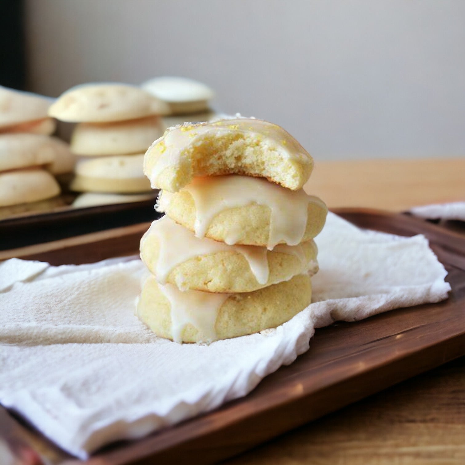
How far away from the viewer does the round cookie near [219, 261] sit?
320 millimetres

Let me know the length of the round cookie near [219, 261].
65 millimetres

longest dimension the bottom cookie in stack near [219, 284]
62 millimetres

